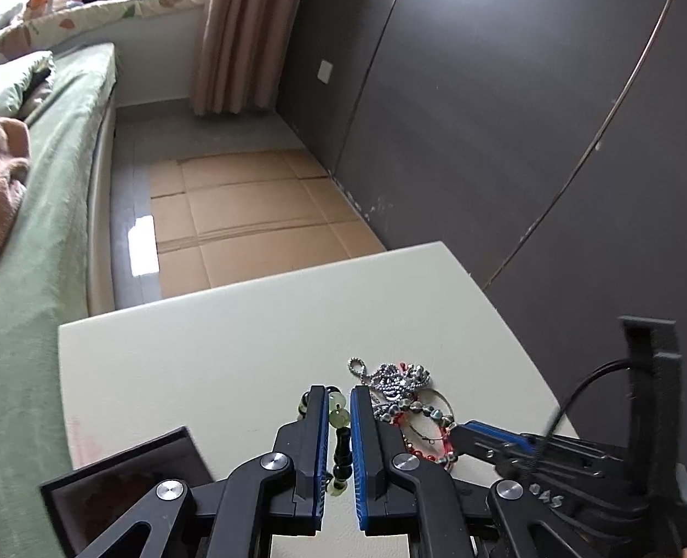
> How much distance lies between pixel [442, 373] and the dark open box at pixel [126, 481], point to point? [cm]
27 centimeters
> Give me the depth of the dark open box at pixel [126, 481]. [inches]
6 inches
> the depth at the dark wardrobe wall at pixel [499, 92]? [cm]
63 centimeters
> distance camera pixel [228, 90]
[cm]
133 centimeters
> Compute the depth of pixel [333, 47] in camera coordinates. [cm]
111 centimeters
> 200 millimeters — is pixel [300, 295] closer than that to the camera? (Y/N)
N
